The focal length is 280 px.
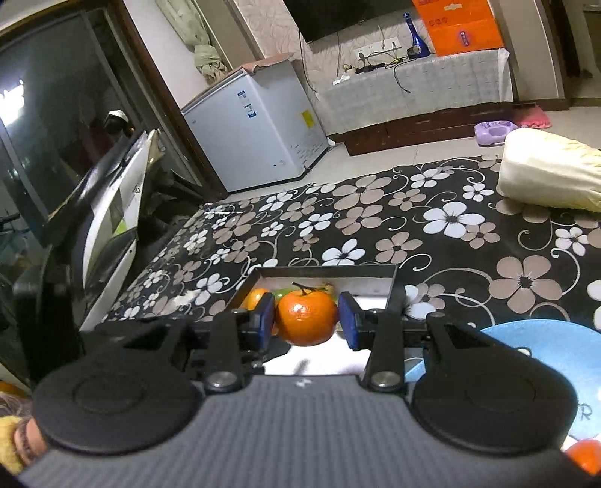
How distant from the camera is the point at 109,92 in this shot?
1.64m

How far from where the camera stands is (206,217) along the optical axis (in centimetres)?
72.1

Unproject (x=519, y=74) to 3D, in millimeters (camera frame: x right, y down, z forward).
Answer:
(1427, -1042, 1214)

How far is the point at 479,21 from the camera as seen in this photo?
2.998 ft

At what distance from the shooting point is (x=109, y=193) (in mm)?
955

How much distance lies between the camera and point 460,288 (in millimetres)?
227

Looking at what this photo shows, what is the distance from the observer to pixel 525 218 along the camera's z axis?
0.24 meters

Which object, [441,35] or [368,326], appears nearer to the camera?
[368,326]

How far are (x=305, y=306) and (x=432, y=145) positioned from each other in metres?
1.69

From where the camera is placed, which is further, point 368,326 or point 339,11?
point 339,11

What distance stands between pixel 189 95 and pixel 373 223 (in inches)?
92.41

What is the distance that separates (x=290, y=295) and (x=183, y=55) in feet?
8.83

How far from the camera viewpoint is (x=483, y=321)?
190mm

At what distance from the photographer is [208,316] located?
1.193 ft

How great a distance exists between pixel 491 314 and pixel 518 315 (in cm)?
2.6

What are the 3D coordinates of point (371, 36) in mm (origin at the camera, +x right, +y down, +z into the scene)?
(469, -1384, 1591)

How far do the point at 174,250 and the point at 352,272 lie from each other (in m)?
0.52

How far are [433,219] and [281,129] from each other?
1.66 m

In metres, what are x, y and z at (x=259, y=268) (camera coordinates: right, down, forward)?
(-0.055, 0.045, 0.329)

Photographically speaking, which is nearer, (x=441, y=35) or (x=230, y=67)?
(x=441, y=35)

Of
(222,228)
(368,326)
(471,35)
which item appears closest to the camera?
(368,326)

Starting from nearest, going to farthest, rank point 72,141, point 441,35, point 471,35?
point 471,35, point 441,35, point 72,141

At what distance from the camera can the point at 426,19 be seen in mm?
1070
